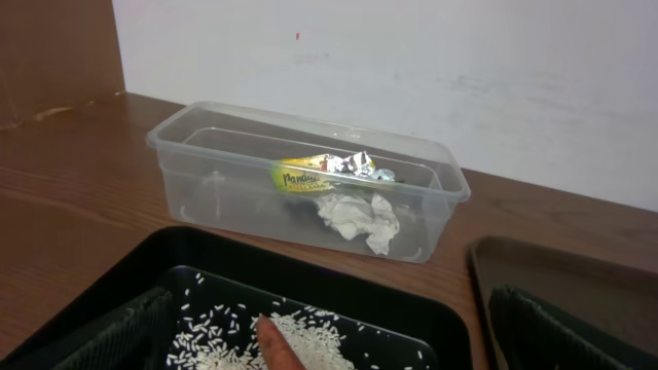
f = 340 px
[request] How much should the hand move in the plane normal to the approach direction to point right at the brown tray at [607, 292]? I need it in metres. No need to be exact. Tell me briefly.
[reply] You'd move 0.31 meters to the right and 0.20 meters down.
